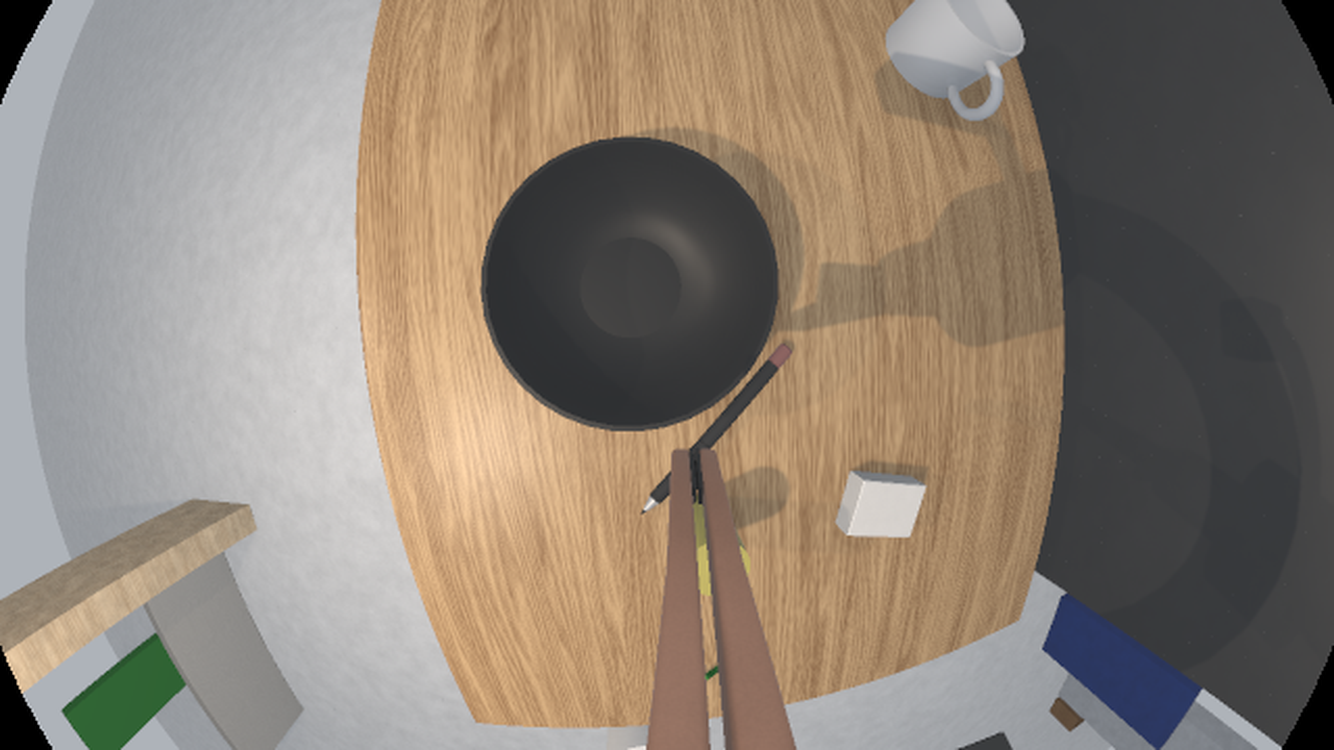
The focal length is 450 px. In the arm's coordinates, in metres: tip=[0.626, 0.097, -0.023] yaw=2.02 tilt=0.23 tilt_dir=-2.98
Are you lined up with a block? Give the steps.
Block: at (880, 505)
Spot straight below the gripper: (677, 417)
Gap right in the picture ≈ 0.150 m
Gap up in the picture ≈ -0.074 m
Picture right, in the arm's axes = (cos(yaw), sin(yaw)) = (cos(2.02), sin(2.02)) = (-0.434, 0.901)
Picture up, in the arm's axes = (-sin(yaw), cos(yaw)) = (-0.901, -0.434)
Move = gap right * picture right + gap up * picture up = 0.150 * (-0.434, 0.901) + (-0.074) * (-0.901, -0.434) = (0.002, 0.167) m
New position = tip + move = (0.626, 0.097) + (0.002, 0.167) = (0.628, 0.264) m
Distance to move = sqrt(0.002^2 + 0.167^2) = 0.167 m
Lined up (within 0.02 m)? 0.167 >= 0.02, so no
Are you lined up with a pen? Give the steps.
Pen: at (726, 417)
Spot straight below the gripper: (677, 417)
Gap right in the picture ≈ 0.036 m
Gap up in the picture ≈ -0.011 m
Picture right, in the arm's axes = (cos(yaw), sin(yaw)) = (cos(2.02), sin(2.02)) = (-0.434, 0.901)
Picture up, in the arm's axes = (-sin(yaw), cos(yaw)) = (-0.901, -0.434)
Move = gap right * picture right + gap up * picture up = 0.036 * (-0.434, 0.901) + (-0.011) * (-0.901, -0.434) = (-0.006, 0.037) m
New position = tip + move = (0.626, 0.097) + (-0.006, 0.037) = (0.620, 0.134) m
Distance to move = sqrt((-0.006)^2 + 0.037^2) = 0.037 m
Lined up (within 0.02 m)? 0.037 >= 0.02, so no
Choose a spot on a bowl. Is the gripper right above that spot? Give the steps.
Bowl: at (630, 284)
Spot straight below the gripper: (677, 417)
Gap right in the picture ≈ -0.026 m
Gap up in the picture ≈ 0.073 m
Picture right, in the arm's axes = (cos(yaw), sin(yaw)) = (cos(2.02), sin(2.02)) = (-0.434, 0.901)
Picture up, in the arm's axes = (-sin(yaw), cos(yaw)) = (-0.901, -0.434)
Move = gap right * picture right + gap up * picture up = -0.026 * (-0.434, 0.901) + 0.073 * (-0.901, -0.434) = (-0.054, -0.055) m
New position = tip + move = (0.626, 0.097) + (-0.054, -0.055) = (0.572, 0.042) m
Distance to move = sqrt((-0.054)^2 + (-0.055)^2) = 0.077 m
Lined up (within 0.02 m)? 0.077 >= 0.02, so no
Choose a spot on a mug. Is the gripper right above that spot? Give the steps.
Mug: at (953, 51)
Spot straight below the gripper: (677, 417)
Gap right in the picture ≈ 0.193 m
Gap up in the picture ≈ 0.253 m
Picture right, in the arm's axes = (cos(yaw), sin(yaw)) = (cos(2.02), sin(2.02)) = (-0.434, 0.901)
Picture up, in the arm's axes = (-sin(yaw), cos(yaw)) = (-0.901, -0.434)
Move = gap right * picture right + gap up * picture up = 0.193 * (-0.434, 0.901) + 0.253 * (-0.901, -0.434) = (-0.312, 0.064) m
New position = tip + move = (0.626, 0.097) + (-0.312, 0.064) = (0.314, 0.161) m
Distance to move = sqrt((-0.312)^2 + 0.064^2) = 0.318 m
Lined up (within 0.02 m)? 0.318 >= 0.02, so no
